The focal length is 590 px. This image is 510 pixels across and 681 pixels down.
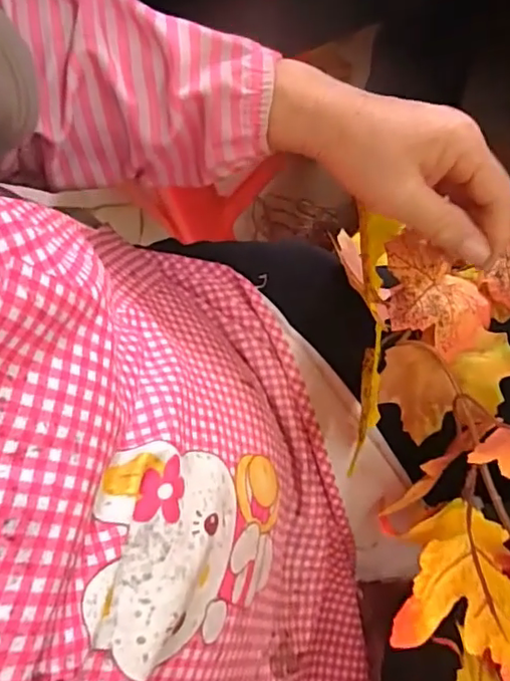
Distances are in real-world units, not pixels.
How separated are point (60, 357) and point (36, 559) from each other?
53mm

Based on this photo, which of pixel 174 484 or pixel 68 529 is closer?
pixel 68 529

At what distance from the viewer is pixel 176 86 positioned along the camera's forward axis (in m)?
0.280

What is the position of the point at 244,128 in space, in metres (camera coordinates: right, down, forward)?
(-0.004, -0.114, 0.293)

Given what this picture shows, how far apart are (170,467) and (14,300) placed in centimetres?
10.6

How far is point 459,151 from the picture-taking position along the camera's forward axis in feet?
0.892

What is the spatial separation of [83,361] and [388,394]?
0.246m

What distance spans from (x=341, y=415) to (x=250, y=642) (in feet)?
0.455

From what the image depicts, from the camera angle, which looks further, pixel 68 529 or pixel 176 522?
pixel 176 522

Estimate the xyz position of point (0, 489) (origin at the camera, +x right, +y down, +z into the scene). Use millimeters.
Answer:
(-62, 34, 162)

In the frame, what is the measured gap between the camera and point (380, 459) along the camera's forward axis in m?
0.392

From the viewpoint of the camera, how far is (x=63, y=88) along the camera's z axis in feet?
0.925

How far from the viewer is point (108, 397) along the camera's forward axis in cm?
19.7

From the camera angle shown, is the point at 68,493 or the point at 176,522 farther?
the point at 176,522

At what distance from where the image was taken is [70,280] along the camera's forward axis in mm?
178

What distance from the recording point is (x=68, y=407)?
180mm

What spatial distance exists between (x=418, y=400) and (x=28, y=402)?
0.271 meters

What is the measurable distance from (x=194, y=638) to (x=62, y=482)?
11.1 centimetres

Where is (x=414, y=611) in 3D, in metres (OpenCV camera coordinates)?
(0.083, 0.130, 0.314)

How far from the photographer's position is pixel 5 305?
15.5 centimetres

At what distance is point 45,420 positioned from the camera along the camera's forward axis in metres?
0.174
